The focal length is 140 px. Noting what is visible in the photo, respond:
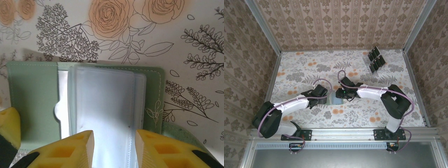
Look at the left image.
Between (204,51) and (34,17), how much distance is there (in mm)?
165

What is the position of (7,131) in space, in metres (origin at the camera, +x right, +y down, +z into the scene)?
(-0.092, 0.042, 0.118)

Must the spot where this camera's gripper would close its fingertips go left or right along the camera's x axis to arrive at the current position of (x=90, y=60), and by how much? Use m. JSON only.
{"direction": "left", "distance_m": 0.022}

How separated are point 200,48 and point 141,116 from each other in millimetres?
62

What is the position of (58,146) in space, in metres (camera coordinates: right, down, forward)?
(-0.028, 0.032, 0.070)

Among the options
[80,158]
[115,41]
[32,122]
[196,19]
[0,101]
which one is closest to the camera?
[80,158]

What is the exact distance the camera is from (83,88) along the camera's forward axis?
121mm

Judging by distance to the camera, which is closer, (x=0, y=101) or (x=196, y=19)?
(x=196, y=19)

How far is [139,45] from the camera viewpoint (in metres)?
0.103

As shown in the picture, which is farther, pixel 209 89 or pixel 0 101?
pixel 0 101

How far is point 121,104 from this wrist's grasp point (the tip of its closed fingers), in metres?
0.026

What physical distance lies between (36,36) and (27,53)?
0.083ft

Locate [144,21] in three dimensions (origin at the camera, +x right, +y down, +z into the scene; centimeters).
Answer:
(2.3, -4.6, 9.9)

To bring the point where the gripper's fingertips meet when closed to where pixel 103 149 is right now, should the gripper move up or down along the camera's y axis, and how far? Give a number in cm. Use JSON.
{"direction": "down", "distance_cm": 2.4}

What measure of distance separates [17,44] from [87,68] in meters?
0.113

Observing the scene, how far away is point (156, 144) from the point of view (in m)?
0.070

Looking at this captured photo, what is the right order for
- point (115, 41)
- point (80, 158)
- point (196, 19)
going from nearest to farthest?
point (80, 158) < point (196, 19) < point (115, 41)

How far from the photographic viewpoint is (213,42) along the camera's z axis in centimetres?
8.3

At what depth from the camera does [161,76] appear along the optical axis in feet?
0.325

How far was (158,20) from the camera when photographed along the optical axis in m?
0.095

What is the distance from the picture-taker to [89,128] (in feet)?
0.410

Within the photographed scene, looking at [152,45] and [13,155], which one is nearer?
[152,45]

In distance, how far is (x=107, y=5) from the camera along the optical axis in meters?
0.109

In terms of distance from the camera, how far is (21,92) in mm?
148

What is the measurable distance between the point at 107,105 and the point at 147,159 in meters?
0.057

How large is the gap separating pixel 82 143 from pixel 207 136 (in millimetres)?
83

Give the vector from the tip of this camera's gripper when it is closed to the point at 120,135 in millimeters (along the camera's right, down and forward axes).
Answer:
(5, 7, 21)
